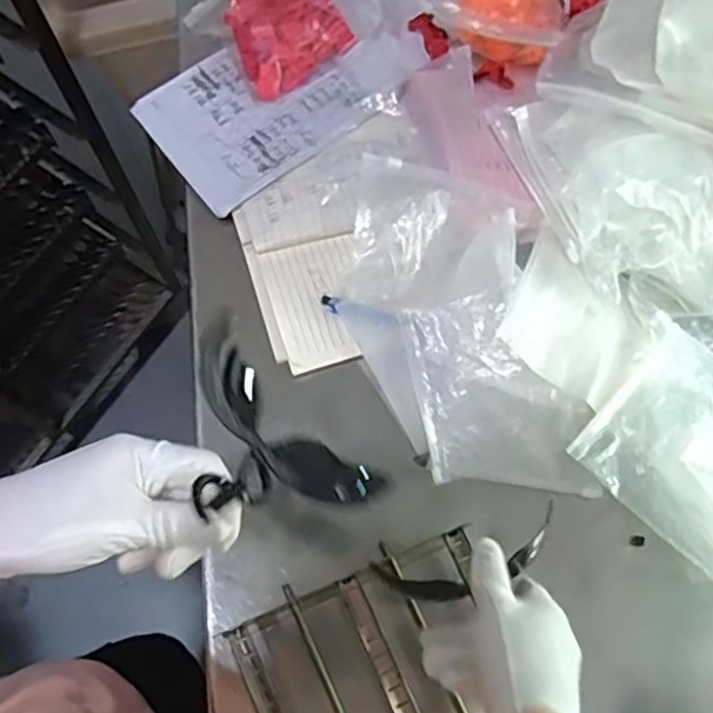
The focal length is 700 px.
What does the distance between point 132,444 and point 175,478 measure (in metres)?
0.028

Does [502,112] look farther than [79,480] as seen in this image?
Yes

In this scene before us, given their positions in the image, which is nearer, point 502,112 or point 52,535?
point 52,535

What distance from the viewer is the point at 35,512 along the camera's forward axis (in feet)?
1.092

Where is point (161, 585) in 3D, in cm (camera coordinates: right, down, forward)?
(-38.2, 45.1, 132.7)

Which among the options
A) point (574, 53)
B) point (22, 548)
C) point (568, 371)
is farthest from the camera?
point (574, 53)

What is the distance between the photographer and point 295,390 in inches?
25.47

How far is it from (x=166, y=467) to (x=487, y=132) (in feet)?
1.459

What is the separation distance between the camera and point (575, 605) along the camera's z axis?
56.1 cm

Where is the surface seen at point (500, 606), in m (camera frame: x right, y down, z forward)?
(0.087, 0.152, 0.410)

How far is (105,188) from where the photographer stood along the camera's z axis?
3.549ft

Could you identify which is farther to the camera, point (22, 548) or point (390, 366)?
point (390, 366)

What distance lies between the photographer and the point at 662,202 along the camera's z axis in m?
0.580

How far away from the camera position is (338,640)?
21.16 inches

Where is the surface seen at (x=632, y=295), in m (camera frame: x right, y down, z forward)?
(0.233, -0.047, 0.611)

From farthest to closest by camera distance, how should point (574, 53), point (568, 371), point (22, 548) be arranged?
point (574, 53) > point (568, 371) > point (22, 548)

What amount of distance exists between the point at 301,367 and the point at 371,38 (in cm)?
32.1

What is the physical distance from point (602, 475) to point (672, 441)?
6.2 centimetres

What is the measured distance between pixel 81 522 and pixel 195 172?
410mm

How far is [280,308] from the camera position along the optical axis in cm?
62.4

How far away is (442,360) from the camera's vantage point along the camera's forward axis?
0.586 meters

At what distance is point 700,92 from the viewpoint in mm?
584

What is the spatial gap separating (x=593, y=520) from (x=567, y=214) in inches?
10.01
